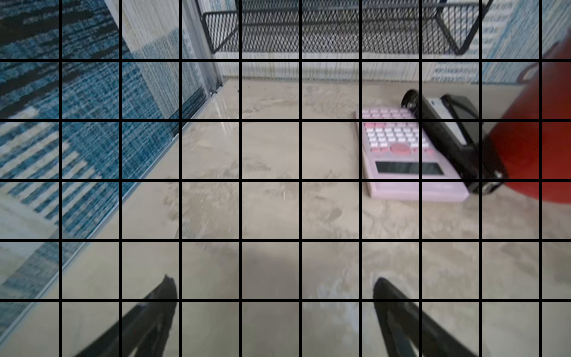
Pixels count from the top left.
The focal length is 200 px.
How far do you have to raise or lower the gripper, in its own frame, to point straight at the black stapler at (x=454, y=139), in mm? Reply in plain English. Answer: 24 millimetres up in the wrist view.
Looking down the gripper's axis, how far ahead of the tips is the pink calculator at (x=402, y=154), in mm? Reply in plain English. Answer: 143 millimetres forward.
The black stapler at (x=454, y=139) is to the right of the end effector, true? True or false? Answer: true
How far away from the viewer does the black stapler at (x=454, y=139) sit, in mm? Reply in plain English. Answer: 205 millimetres.
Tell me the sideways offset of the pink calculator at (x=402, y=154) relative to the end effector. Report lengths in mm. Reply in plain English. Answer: I'd say 145 millimetres to the right.
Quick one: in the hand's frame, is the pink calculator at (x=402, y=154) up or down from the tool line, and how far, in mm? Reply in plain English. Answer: The pink calculator at (x=402, y=154) is 6 millimetres up.
